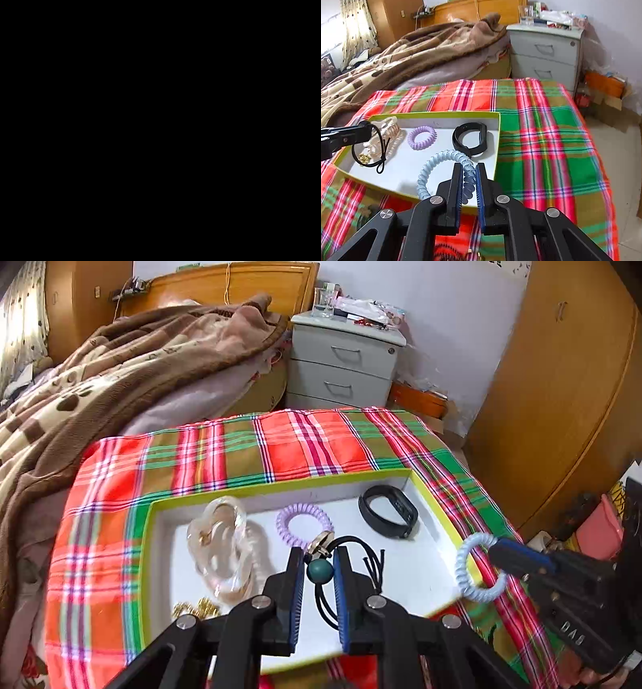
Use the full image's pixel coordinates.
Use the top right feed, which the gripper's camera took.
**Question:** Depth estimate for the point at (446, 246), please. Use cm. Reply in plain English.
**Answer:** The point at (446, 246) lies at roughly 14.1 cm from the camera.

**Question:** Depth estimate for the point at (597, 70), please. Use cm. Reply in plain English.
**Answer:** The point at (597, 70) lies at roughly 77.9 cm from the camera.

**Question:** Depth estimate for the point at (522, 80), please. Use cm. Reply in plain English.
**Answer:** The point at (522, 80) lies at roughly 38.2 cm from the camera.

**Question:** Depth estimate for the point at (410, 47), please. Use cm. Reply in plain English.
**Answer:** The point at (410, 47) lies at roughly 110.4 cm from the camera.

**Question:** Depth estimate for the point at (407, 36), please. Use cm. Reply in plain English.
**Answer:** The point at (407, 36) lies at roughly 120.2 cm from the camera.

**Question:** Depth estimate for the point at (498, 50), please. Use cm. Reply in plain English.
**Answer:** The point at (498, 50) lies at roughly 84.7 cm from the camera.

